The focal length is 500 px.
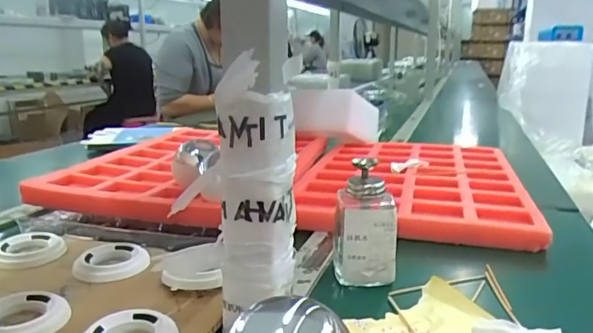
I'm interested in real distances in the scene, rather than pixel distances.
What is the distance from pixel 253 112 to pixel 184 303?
0.632ft

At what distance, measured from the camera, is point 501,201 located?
0.678 meters

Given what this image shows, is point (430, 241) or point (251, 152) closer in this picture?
point (251, 152)

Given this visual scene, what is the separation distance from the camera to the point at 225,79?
13.44 inches

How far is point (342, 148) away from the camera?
1010 mm

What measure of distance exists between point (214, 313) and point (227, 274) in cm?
5.4

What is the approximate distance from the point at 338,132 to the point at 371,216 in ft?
1.961

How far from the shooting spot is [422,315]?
431mm

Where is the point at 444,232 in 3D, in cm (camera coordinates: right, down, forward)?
(17.4, 7.8, 59.0)

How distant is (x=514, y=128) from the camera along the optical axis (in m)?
1.928

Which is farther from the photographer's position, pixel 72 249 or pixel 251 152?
pixel 72 249

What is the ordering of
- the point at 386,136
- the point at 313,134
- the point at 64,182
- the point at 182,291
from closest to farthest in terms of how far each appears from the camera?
the point at 182,291 < the point at 64,182 < the point at 313,134 < the point at 386,136

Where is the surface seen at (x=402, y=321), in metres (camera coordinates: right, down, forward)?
(0.088, 0.130, 0.418)

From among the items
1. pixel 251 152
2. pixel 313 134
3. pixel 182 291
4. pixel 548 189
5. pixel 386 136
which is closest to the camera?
pixel 251 152

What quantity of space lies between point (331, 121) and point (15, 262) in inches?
26.52

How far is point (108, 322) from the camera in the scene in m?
0.387

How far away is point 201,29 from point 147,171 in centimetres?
116.2

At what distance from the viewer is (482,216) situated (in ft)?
2.085

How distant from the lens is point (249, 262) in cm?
37.9

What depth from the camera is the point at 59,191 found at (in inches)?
25.72

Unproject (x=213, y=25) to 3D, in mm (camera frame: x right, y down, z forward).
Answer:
(-319, -541, 1929)

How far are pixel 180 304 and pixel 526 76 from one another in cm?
186.4

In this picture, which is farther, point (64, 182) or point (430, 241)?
point (64, 182)
